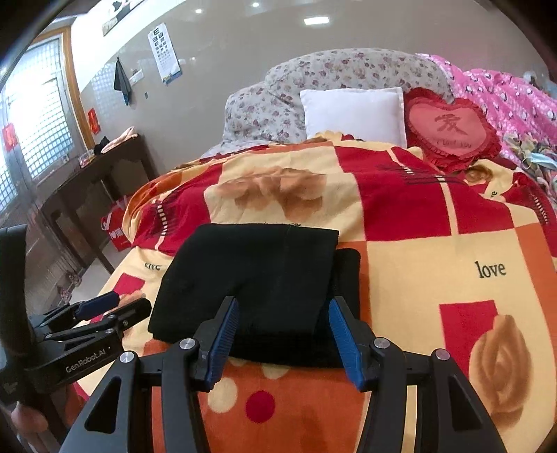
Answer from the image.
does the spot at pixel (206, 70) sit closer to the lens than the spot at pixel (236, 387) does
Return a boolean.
false
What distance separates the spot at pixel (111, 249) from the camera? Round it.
Close to 152 cm.
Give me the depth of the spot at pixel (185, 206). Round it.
Roughly 37 cm.
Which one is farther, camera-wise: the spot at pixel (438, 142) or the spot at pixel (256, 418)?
Looks like the spot at pixel (438, 142).
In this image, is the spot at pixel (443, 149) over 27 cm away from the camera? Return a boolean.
true
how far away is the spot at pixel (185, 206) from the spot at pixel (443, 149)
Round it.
It's about 80 cm.
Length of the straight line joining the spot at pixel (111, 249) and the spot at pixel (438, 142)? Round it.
Close to 234 cm.
